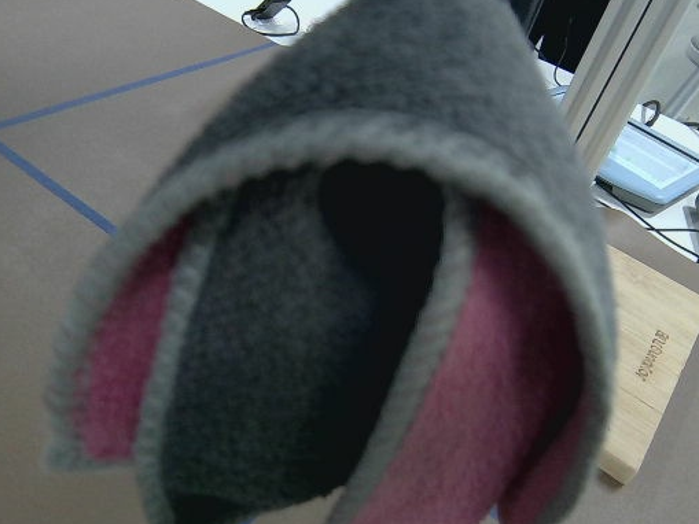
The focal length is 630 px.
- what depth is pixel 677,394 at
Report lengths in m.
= 0.484
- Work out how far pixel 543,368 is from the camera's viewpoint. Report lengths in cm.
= 9.5
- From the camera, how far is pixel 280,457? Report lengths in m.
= 0.104
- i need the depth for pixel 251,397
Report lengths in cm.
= 9.7
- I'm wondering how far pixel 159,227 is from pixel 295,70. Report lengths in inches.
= 1.0
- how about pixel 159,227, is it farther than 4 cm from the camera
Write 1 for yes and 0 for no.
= 1
